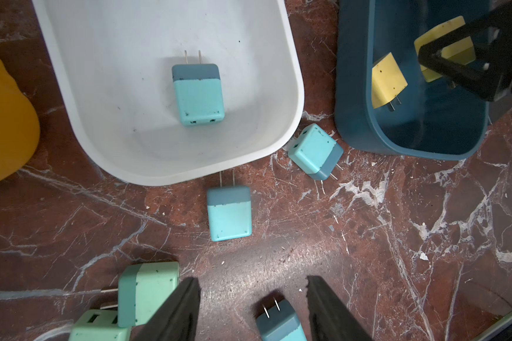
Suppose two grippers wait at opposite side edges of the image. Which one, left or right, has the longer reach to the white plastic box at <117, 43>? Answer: right
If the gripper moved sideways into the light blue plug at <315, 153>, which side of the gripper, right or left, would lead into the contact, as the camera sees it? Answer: right
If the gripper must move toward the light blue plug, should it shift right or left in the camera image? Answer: right
